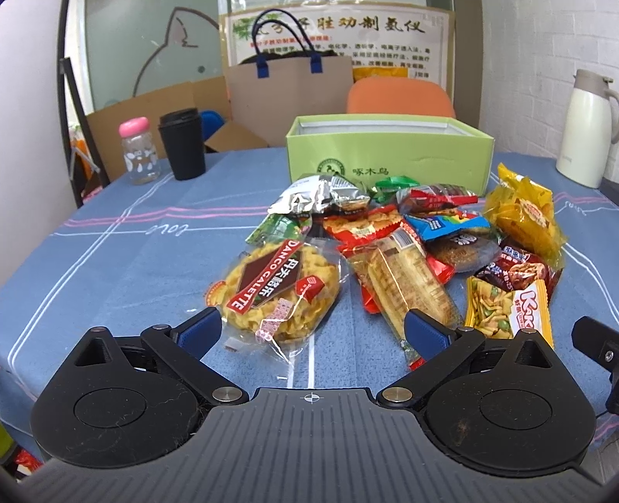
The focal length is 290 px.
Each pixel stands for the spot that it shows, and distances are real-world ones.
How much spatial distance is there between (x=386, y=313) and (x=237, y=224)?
218mm

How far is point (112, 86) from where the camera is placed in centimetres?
105.2

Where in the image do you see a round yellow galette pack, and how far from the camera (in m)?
(277, 286), 0.205 m

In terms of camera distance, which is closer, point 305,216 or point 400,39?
point 305,216

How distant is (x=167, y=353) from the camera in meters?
0.076

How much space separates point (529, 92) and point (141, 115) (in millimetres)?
1154

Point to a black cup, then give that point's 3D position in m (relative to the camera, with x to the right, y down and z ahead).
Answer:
(182, 143), at (-0.239, -0.179, 0.454)

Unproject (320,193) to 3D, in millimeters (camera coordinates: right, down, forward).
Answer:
(3, -47, 270)

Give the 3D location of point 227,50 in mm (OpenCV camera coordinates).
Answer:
(-372, -810, 971)

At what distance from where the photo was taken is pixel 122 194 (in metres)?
0.477

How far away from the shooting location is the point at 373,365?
179 mm

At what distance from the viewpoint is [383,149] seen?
0.341m

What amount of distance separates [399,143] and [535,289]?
0.238m

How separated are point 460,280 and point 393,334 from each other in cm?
8.9

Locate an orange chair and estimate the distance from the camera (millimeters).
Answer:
[398, 96], 780 millimeters

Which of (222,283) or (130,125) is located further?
(130,125)

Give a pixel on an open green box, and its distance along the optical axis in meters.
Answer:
(391, 155), 0.345 meters

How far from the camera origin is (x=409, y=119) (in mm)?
459

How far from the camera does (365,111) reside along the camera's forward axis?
79.5 cm

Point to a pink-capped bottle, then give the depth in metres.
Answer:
(140, 151), 0.470 metres

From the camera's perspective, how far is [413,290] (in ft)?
0.604

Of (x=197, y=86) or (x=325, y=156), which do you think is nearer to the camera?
(x=325, y=156)
